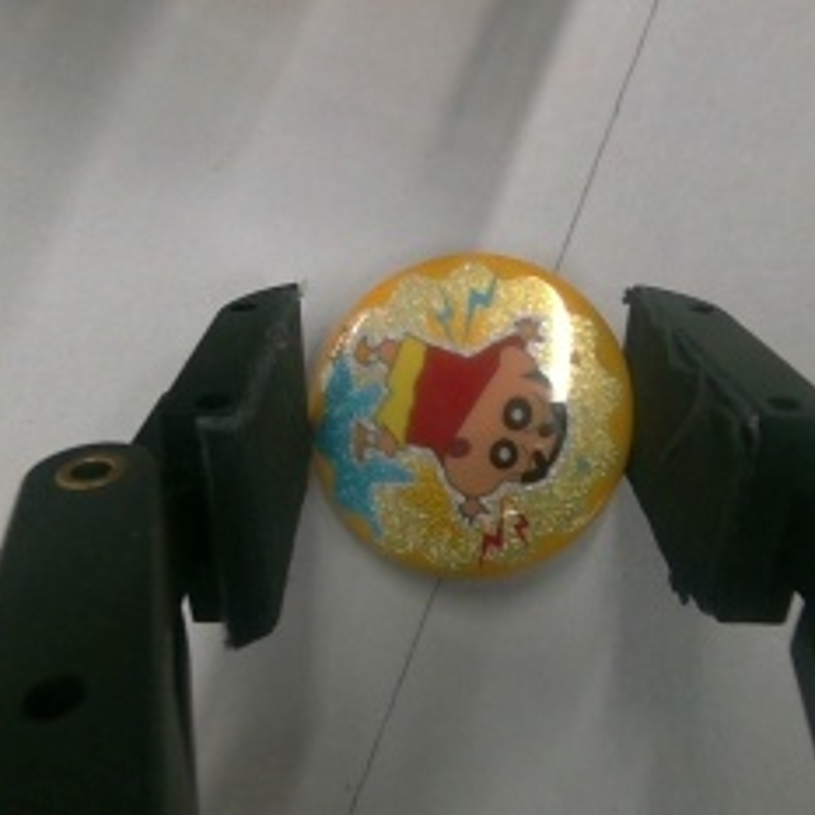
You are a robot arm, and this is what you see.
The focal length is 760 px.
Query: Does the width of the round yellow glittery badge exceed 7 centimeters? (yes/no)
Result: No.
